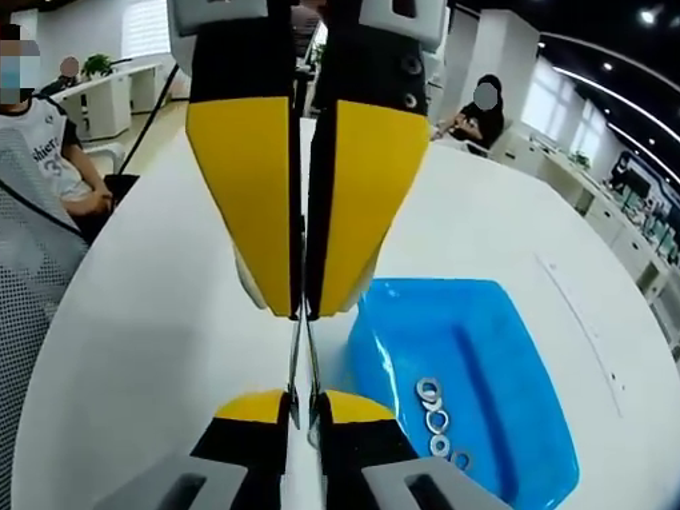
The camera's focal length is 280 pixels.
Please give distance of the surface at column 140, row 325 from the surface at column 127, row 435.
About 8 centimeters apart.
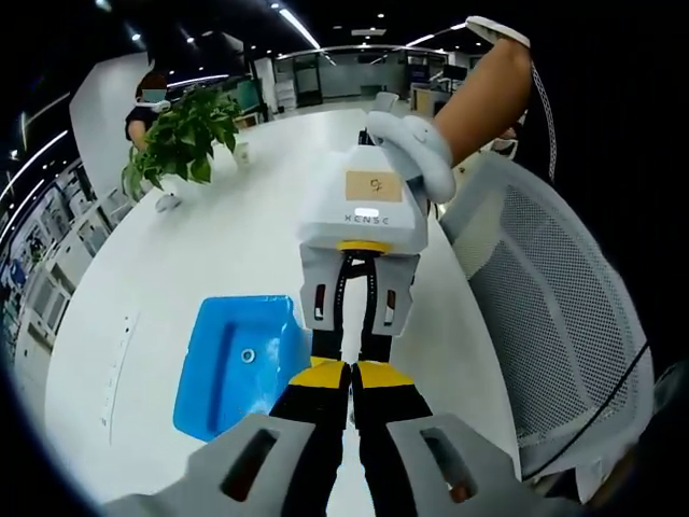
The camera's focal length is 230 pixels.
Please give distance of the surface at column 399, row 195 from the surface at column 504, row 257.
About 28 centimeters apart.
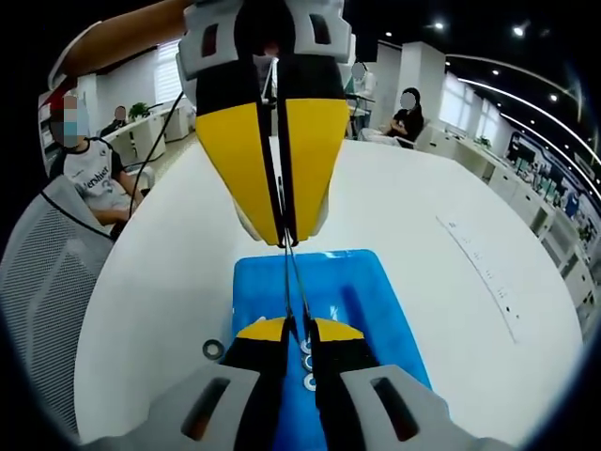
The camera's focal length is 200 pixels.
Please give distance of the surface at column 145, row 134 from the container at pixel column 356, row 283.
About 366 centimeters apart.
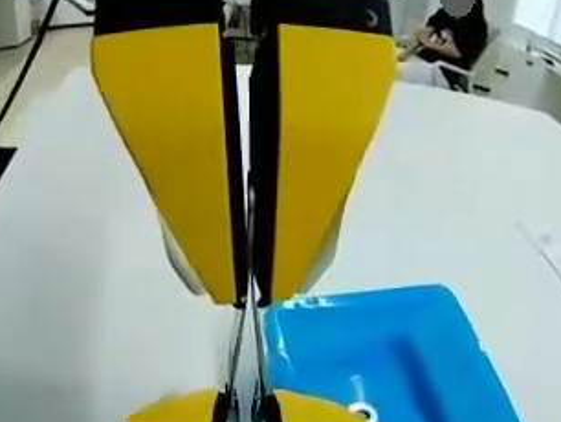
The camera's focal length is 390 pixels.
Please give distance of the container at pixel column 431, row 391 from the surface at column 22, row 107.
About 266 centimeters apart.
